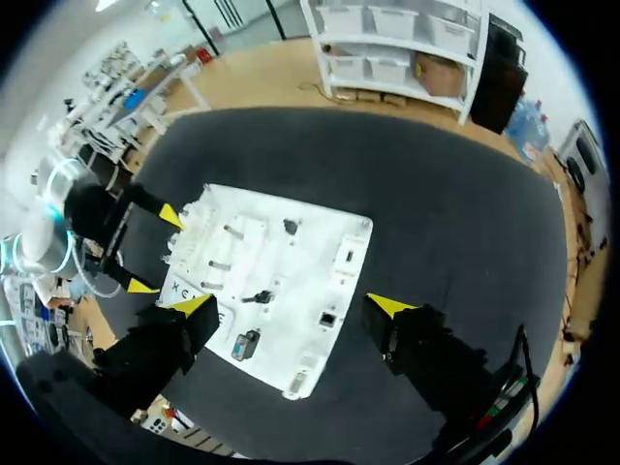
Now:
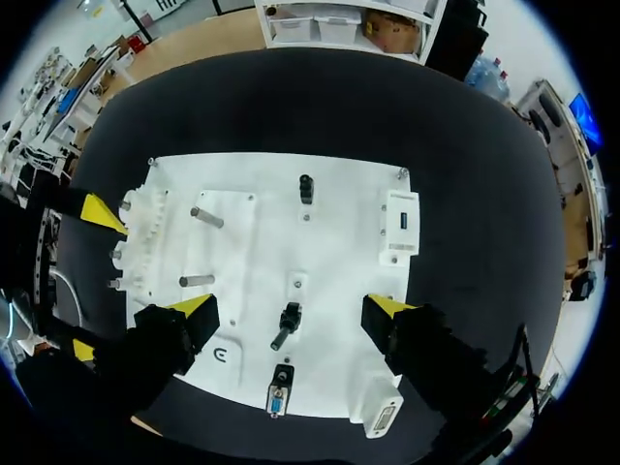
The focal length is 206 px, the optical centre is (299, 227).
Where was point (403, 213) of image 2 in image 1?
[351, 251]
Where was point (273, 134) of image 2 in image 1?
[288, 184]
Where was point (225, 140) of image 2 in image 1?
[257, 183]
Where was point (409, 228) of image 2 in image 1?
[352, 261]
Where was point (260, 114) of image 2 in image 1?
[282, 167]
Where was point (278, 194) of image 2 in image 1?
[280, 226]
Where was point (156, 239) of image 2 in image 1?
[200, 239]
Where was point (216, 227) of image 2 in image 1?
[238, 238]
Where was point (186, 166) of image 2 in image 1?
[229, 195]
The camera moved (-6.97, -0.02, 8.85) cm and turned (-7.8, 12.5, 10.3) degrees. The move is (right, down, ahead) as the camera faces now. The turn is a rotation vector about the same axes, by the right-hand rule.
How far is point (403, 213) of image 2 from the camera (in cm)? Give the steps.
In image 1: (351, 251)
Lens distortion: too large to triangulate
Depth by eye ≈ 13.8 cm
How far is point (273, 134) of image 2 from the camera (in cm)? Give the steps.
In image 1: (288, 184)
Lens distortion: too large to triangulate
Depth by eye ≈ 19.3 cm
